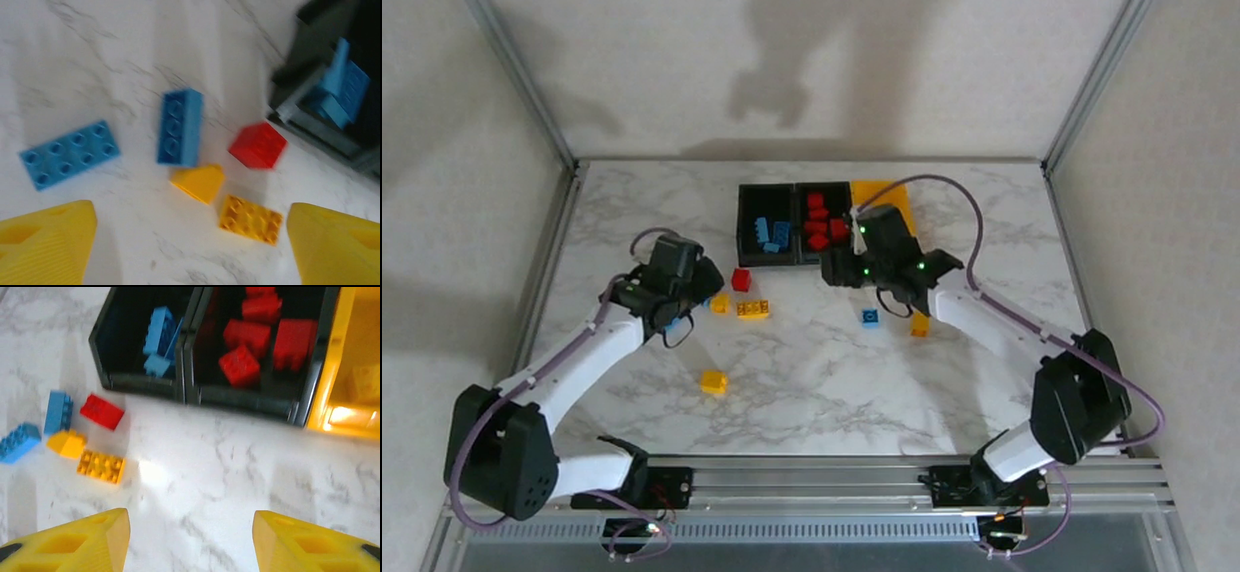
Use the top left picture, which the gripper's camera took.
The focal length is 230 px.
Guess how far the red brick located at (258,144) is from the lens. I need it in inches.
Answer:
7.7 inches
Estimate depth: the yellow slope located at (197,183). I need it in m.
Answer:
0.187 metres
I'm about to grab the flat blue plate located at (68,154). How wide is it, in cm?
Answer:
2.9 centimetres
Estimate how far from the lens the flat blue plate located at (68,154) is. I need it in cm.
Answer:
16.8 centimetres
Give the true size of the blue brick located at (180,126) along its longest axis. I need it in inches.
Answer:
2.4 inches
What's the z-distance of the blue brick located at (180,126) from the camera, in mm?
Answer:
190 millimetres
